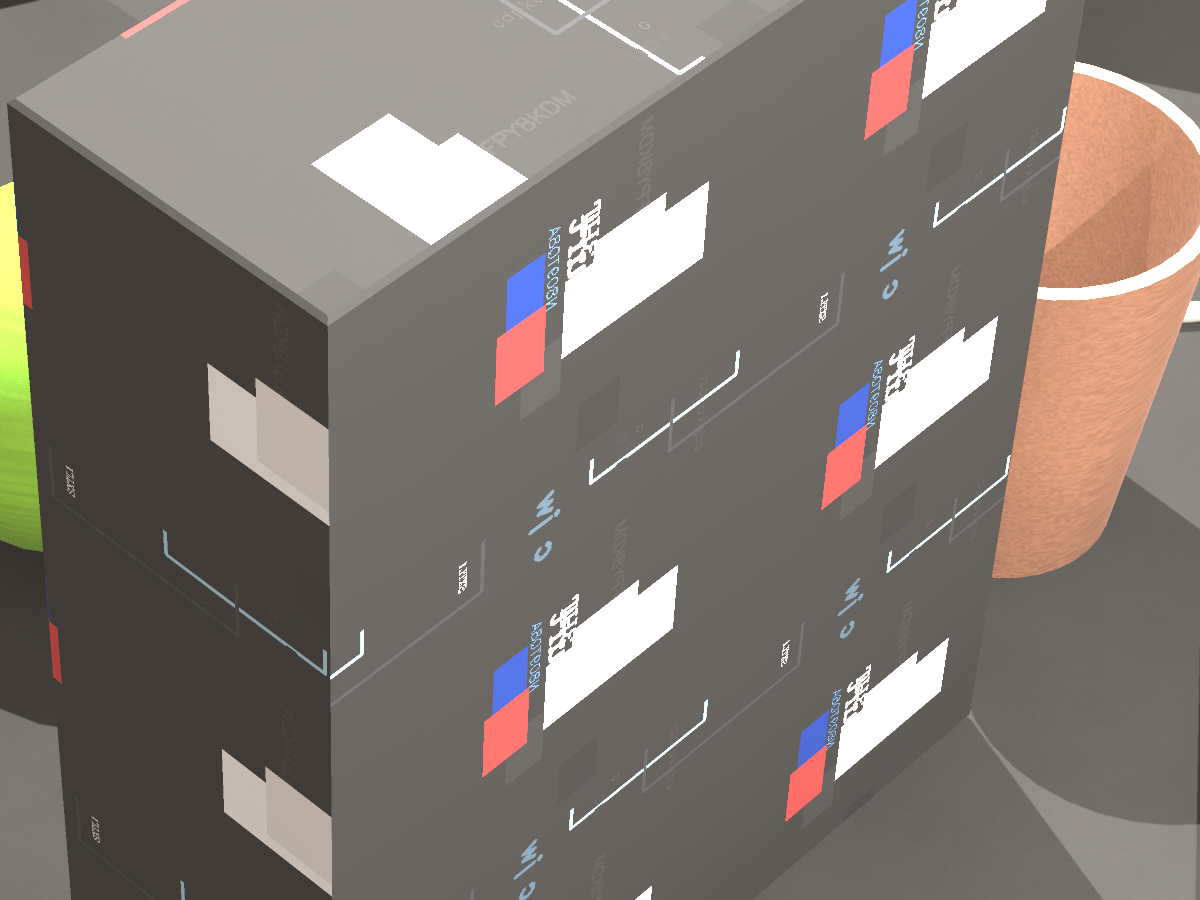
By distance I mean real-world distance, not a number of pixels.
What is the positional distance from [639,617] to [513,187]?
0.361ft

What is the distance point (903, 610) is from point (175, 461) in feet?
0.588

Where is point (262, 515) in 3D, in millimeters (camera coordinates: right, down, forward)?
(-45, 9, 545)

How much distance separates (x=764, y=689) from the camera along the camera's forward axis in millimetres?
667

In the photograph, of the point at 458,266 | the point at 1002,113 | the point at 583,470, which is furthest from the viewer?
the point at 1002,113

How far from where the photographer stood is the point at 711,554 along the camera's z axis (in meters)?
0.625

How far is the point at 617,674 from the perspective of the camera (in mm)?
622

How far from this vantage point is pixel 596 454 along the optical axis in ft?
1.902

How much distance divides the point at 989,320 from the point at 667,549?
0.257 feet

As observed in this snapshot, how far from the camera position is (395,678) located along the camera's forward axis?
56.9 cm

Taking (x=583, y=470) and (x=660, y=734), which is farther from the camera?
(x=660, y=734)

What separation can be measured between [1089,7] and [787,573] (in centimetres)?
27.5

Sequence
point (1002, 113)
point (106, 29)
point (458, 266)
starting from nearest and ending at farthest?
1. point (458, 266)
2. point (1002, 113)
3. point (106, 29)

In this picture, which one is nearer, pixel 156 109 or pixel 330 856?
pixel 156 109

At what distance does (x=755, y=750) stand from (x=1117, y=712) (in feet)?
0.316

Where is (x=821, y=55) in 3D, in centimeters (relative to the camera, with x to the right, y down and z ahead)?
(3.1, -5.5, 56.9)

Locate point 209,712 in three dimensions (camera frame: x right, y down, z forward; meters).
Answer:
(-0.056, 0.038, 0.586)

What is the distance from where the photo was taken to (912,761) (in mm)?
733

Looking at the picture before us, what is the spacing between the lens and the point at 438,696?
0.582 metres

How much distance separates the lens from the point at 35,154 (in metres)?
0.537

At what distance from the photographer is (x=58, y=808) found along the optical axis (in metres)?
0.718

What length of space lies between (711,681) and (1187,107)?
0.265m
